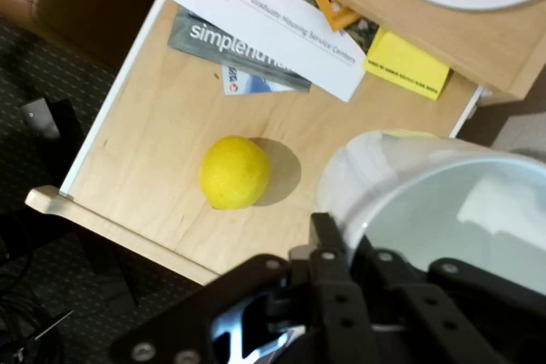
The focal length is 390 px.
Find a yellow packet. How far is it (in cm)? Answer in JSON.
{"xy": [403, 65], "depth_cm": 41.1}
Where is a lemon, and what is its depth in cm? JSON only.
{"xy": [233, 172], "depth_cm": 36.6}
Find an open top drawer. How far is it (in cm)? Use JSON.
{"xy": [154, 144], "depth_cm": 41.6}
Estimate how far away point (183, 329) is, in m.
0.091
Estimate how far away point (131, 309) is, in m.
1.152
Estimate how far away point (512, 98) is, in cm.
40.3
